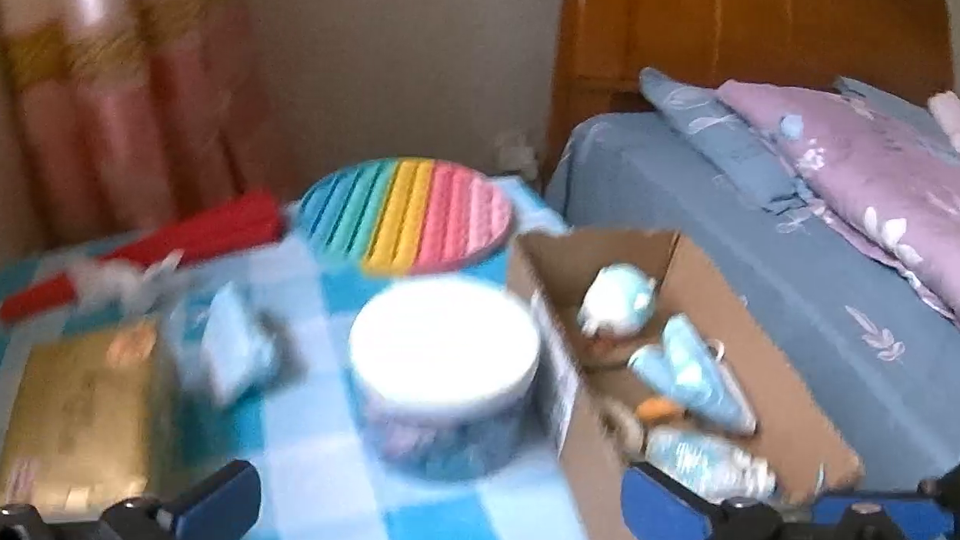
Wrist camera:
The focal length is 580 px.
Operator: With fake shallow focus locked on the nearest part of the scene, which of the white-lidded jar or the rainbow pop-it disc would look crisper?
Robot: The white-lidded jar.
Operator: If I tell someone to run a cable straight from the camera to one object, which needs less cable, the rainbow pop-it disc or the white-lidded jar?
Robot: The white-lidded jar.
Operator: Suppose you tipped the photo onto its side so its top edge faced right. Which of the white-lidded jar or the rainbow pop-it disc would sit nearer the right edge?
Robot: The rainbow pop-it disc.
